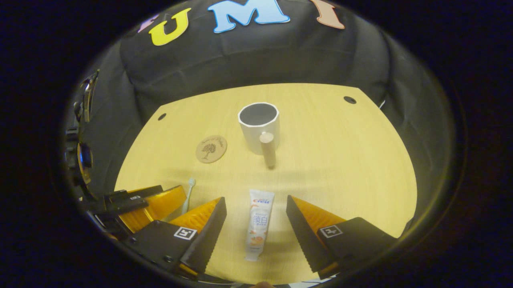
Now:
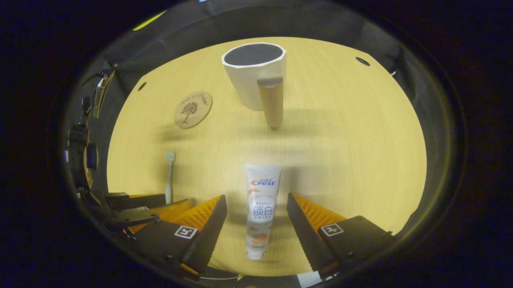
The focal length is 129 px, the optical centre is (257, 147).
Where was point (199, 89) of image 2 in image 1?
[217, 133]
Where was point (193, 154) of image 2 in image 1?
[210, 183]
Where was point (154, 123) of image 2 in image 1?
[176, 154]
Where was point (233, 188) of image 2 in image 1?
[239, 208]
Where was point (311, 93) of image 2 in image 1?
[300, 140]
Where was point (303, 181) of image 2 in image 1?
hidden
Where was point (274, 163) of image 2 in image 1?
[270, 191]
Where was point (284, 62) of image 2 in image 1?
[278, 121]
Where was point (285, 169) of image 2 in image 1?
[278, 195]
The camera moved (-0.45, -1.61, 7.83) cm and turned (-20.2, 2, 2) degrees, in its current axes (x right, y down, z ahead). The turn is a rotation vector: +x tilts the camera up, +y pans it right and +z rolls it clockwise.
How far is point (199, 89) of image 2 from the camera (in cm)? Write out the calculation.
Same point in image 1: (217, 133)
Lens distortion: too large to triangulate
Depth by eye ≈ 23.3 cm
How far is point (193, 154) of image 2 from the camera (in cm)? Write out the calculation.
Same point in image 1: (210, 183)
Lens distortion: too large to triangulate
Depth by eye ≈ 19.5 cm
